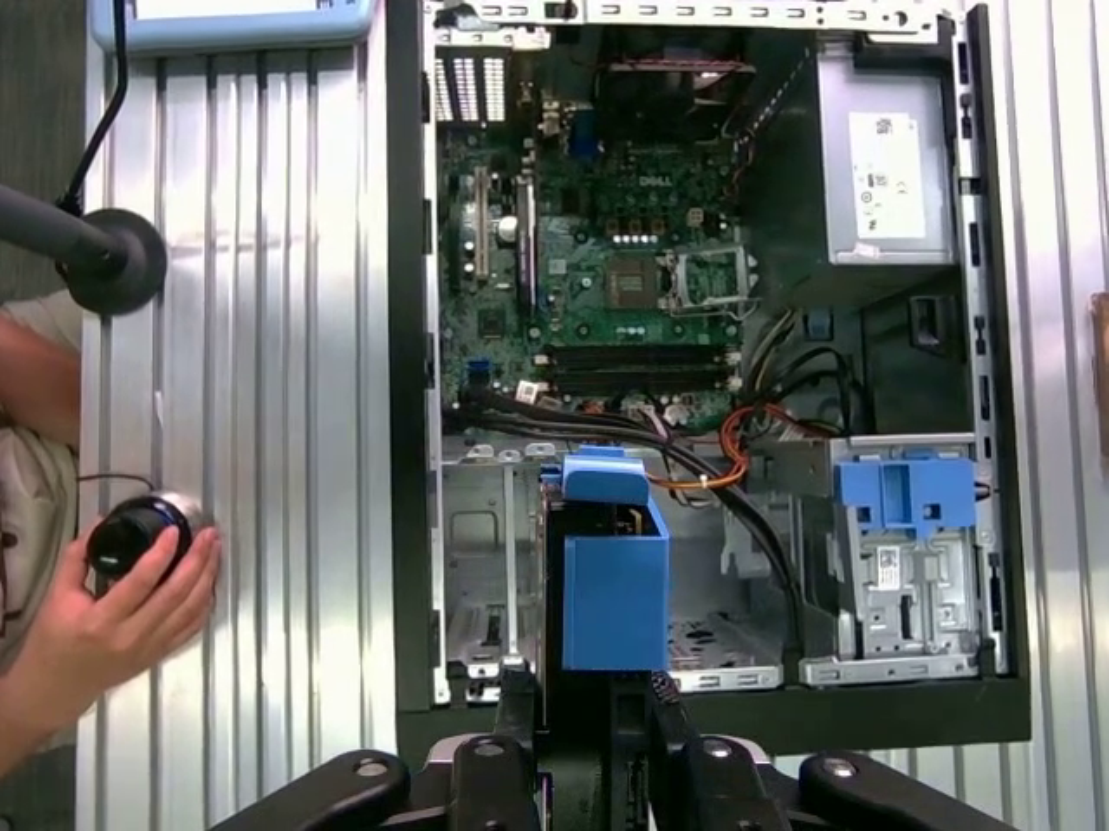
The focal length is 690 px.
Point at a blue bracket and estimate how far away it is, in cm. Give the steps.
Pixel: (919, 494)
Edge pixels: (904, 460), (907, 532)
Span in the image = √((907 - 904)² + (532 - 460)²) = 72 px
True span ≈ 4.2 cm
Depth = focal length × true span / span in the image = 690 × 4.2 / 72 = 40.2 cm
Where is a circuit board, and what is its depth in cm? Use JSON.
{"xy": [642, 260], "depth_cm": 54.6}
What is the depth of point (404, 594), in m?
0.366
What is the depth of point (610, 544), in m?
0.125
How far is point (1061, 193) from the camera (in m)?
0.585
